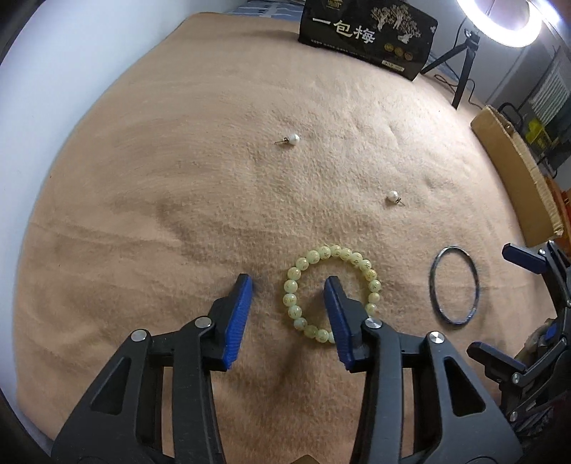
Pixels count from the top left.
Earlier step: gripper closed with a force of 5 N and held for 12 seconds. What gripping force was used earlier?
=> The gripping force was 5 N.
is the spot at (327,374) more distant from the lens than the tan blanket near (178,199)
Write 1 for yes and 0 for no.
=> 0
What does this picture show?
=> It shows a black gripper with blue tips reaching towards a pale beaded bracelet on a tan cloth with a few other small items.
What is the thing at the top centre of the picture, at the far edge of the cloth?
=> It is a dark box or board with a floral design and lettering on it.
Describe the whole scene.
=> A wrinkled tan cloth is spread over a surface, with a pale beaded bracelet, a dark ring-shaped band and two small pearl-like pieces lying on it. Black gripper fingers with blue tips reach in from the bottom, and another black gripper is at the right edge. Towards the back are a dark floral box, a bright ring-shaped light and a tan object at the right.
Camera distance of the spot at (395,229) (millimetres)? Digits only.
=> 148
